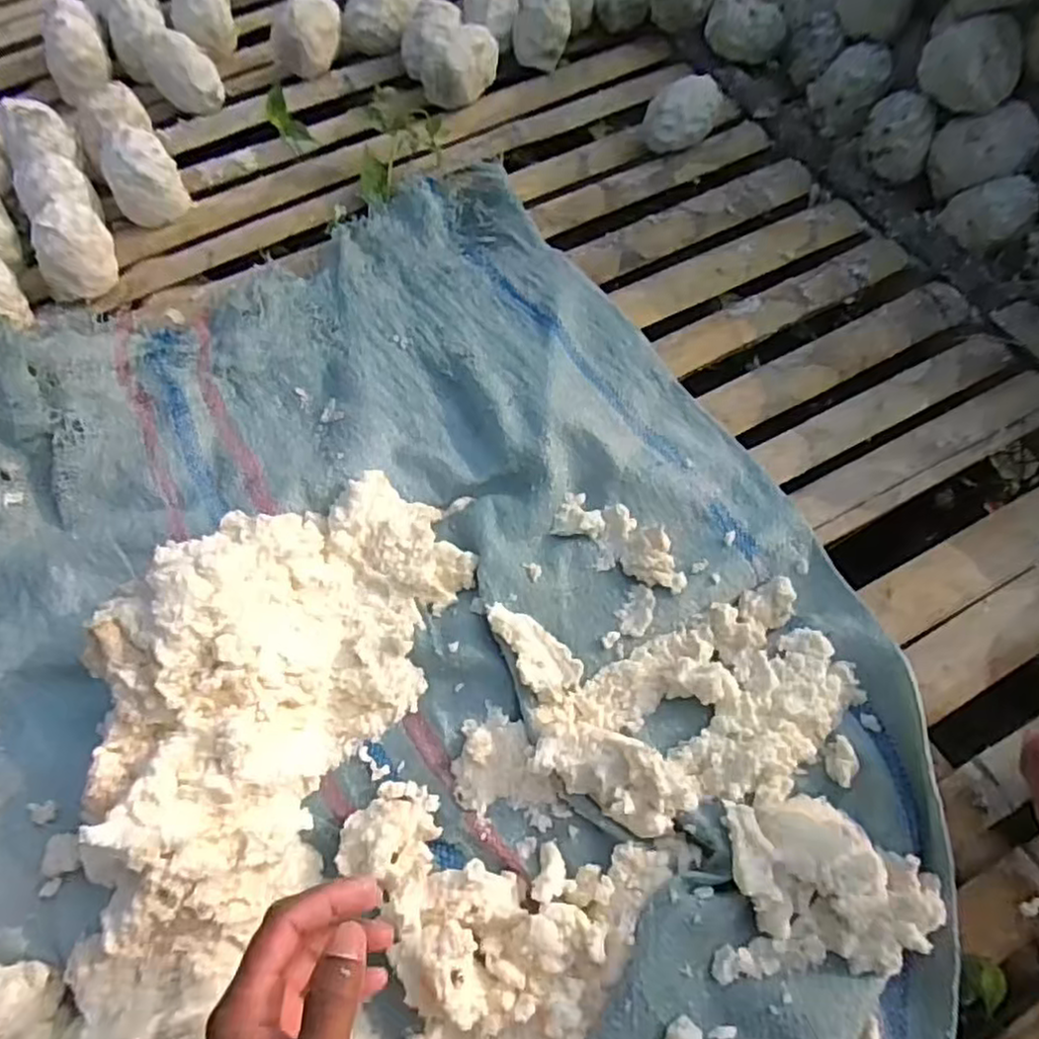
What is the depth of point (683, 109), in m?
0.697
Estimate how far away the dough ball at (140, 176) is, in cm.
68.9
